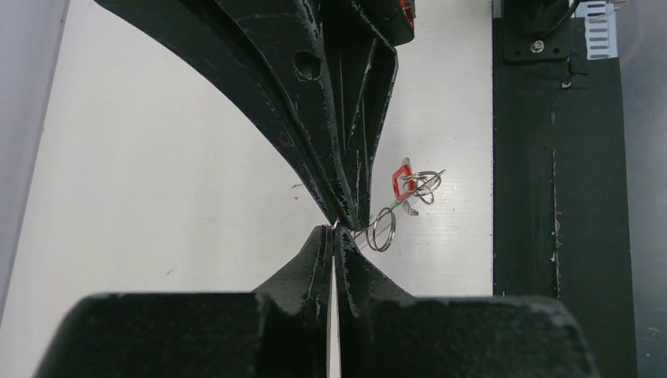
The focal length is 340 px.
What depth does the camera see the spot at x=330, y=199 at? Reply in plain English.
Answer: The distance between the lens and the spot at x=330, y=199 is 14.3 cm.
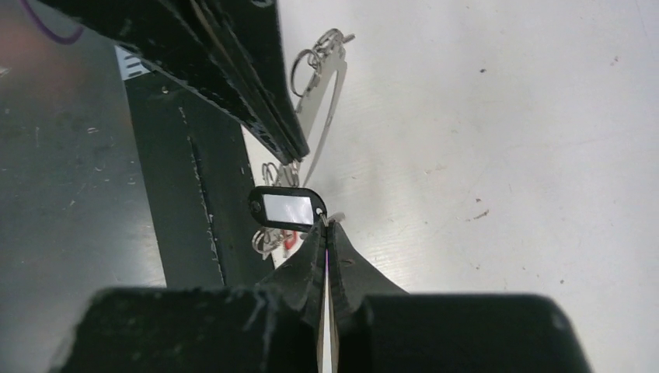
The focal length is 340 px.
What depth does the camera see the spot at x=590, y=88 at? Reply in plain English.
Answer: The distance between the lens and the spot at x=590, y=88 is 35.6 cm.
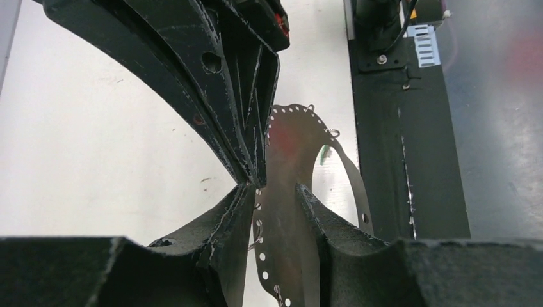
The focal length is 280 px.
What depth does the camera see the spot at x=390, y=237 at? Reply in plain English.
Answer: The distance between the lens and the spot at x=390, y=237 is 36.4 cm.
